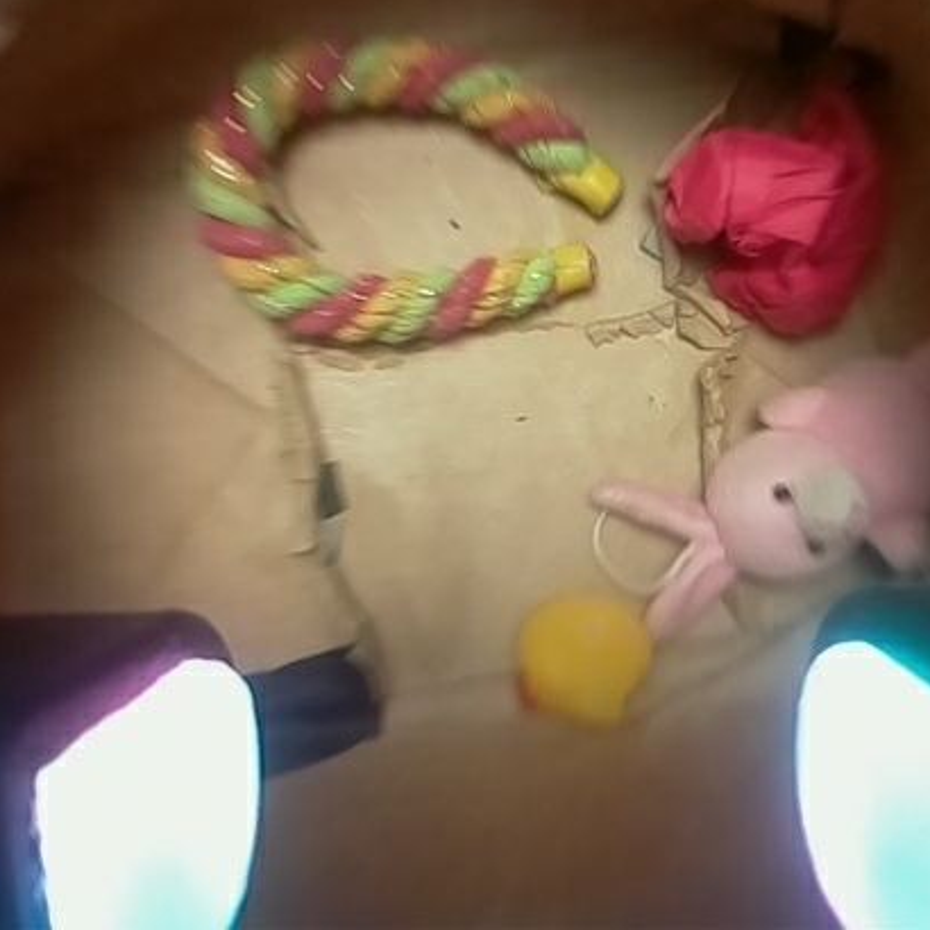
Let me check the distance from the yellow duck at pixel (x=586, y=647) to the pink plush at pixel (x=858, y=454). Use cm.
7.8
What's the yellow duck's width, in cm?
3.1
